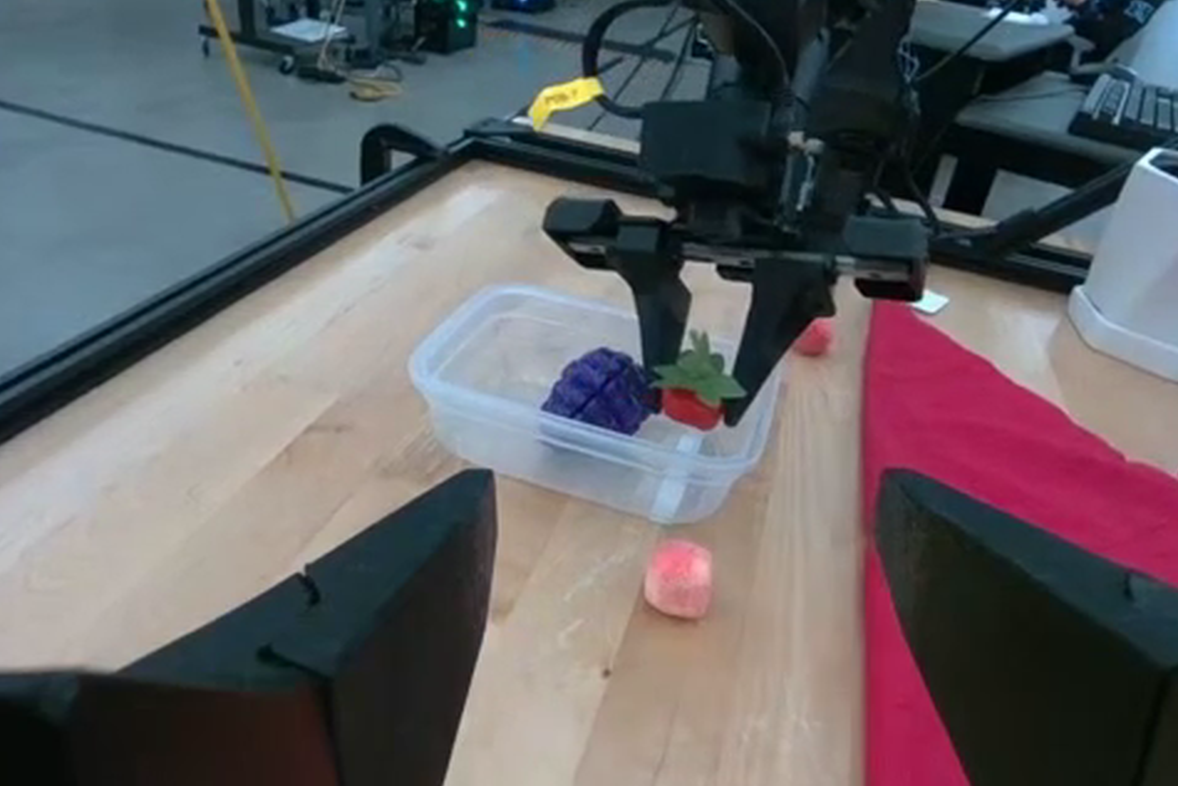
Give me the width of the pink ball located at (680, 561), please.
26mm
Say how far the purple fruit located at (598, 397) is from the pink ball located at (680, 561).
101mm
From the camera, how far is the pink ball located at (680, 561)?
328mm
